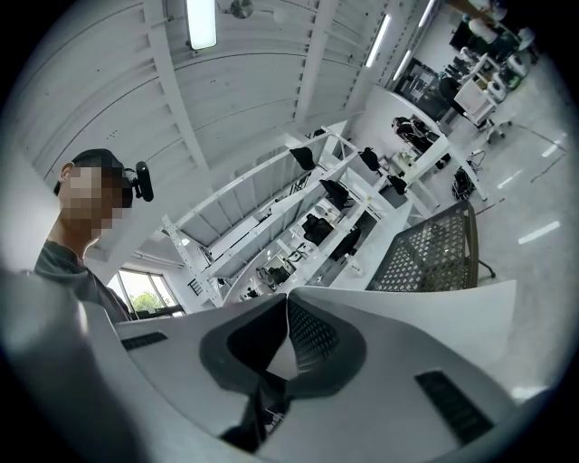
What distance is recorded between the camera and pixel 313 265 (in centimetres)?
81.7

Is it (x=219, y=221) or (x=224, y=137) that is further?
(x=224, y=137)

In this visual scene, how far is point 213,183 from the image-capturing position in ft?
5.720

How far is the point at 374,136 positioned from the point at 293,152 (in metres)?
4.014

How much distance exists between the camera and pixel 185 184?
1.480m

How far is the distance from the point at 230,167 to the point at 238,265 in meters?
1.380

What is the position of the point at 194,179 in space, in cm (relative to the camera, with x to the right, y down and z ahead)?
(-126.5, -64.8, 152.6)

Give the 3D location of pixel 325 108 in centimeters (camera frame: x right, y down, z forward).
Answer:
(74.4, -256.7, 229.9)

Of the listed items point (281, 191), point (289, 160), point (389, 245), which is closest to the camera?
point (389, 245)

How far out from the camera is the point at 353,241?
1.798m

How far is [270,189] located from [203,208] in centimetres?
77.6

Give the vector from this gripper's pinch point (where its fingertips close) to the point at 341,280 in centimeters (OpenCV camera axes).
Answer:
(48.2, 43.1, 107.0)

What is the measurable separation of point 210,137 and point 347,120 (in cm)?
364.6

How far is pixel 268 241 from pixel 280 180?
0.708 metres

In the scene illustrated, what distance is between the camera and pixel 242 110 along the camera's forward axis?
1.382 meters

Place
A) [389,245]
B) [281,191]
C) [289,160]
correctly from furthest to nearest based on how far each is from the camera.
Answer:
[281,191] → [289,160] → [389,245]

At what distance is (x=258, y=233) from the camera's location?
849 millimetres

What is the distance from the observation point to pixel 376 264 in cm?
91.1

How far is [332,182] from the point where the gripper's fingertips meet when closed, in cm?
107.8

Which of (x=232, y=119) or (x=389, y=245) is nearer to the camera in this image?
(x=389, y=245)

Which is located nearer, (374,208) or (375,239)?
(375,239)

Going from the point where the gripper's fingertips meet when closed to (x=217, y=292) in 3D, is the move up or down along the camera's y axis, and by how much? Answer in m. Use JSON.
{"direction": "down", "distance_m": 0.317}

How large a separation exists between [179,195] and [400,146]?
207.89 inches

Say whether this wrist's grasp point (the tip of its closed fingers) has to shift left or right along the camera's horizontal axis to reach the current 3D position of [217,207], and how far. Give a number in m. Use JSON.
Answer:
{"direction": "left", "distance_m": 0.570}

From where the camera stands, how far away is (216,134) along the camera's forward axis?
1.397m

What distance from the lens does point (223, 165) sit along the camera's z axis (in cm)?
166.2

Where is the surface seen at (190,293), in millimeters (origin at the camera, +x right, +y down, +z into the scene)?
(-4466, 2908, 4986)
